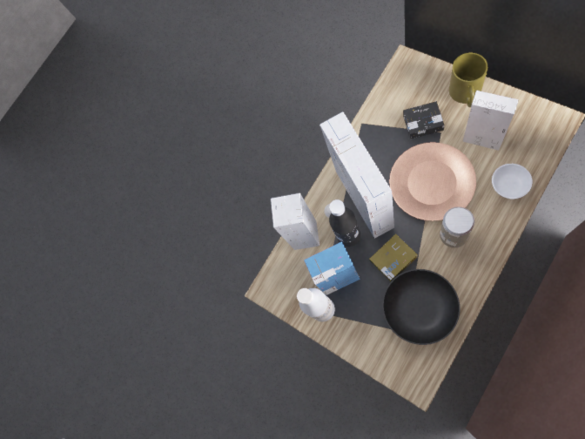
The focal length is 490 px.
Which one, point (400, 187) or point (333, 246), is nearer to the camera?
point (333, 246)

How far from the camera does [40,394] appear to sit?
7.187 ft

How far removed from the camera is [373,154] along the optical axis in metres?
1.28

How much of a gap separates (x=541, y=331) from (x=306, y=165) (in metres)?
1.19

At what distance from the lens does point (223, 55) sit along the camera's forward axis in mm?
2515

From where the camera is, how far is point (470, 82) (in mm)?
1178

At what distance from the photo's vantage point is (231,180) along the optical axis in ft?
7.53

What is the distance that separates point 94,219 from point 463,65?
1857 mm

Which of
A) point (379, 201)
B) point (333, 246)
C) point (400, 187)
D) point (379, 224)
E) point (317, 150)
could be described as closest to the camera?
point (379, 201)

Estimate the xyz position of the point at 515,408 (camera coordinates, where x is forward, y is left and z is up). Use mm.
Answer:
(1255, -573, -483)

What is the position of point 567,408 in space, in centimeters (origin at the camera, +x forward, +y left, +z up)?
(90.2, -50.6, -34.7)

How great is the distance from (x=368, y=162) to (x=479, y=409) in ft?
3.89

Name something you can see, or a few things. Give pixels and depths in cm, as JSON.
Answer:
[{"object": "bottle", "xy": [315, 304], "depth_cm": 102.7}, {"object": "box", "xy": [489, 119], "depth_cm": 110.0}, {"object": "mug", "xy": [467, 71], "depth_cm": 126.9}, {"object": "bowl", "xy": [420, 307], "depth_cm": 114.4}]

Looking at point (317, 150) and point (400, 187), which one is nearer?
point (400, 187)

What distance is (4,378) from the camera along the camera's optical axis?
2251 millimetres

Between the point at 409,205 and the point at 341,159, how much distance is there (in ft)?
0.96

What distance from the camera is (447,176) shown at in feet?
4.01

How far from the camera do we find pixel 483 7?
44.69 inches
